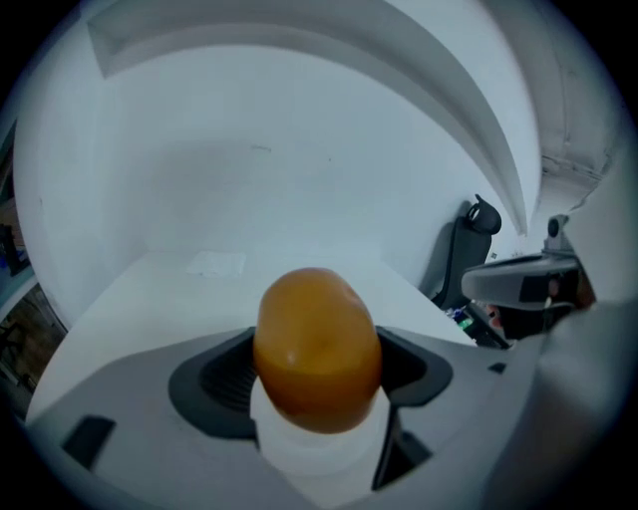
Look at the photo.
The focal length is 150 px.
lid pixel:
Can't see any lid
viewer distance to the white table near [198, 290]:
254 mm
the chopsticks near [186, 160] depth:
No chopsticks in view
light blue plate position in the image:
Not found
